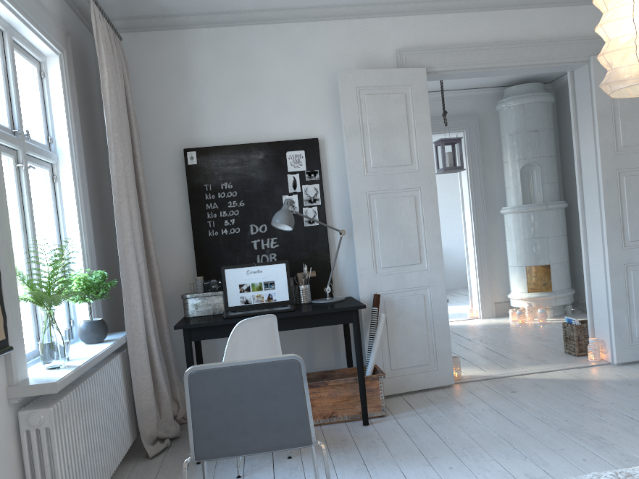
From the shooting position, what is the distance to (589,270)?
5.15 metres

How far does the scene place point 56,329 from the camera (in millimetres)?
2760

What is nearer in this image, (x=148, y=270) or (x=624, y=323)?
(x=148, y=270)

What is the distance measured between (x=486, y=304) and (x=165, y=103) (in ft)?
15.9

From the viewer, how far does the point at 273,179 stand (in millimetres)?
4594

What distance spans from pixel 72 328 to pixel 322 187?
193 cm

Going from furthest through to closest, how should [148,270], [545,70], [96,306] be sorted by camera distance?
[545,70] > [148,270] > [96,306]

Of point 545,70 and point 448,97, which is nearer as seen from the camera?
point 545,70

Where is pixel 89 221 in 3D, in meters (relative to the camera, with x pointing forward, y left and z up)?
(3.81, 1.35, 0.10)

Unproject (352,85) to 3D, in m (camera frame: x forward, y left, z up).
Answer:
(4.54, -0.23, 1.08)

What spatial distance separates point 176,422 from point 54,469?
63.4 inches

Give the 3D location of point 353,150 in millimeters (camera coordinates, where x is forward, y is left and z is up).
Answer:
(4533, -237, 622)

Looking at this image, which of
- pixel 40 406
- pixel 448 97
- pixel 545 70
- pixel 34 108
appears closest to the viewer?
pixel 40 406

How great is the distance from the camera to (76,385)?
9.36 feet

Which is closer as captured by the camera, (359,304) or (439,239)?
(359,304)

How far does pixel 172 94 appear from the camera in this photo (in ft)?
15.1

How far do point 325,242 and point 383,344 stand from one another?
2.75 feet

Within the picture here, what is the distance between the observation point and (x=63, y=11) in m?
3.86

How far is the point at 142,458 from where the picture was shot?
378 centimetres

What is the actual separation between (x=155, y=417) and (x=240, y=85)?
2.34m

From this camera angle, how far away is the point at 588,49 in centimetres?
484

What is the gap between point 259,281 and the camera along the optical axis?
4254 mm

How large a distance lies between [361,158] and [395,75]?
65 centimetres
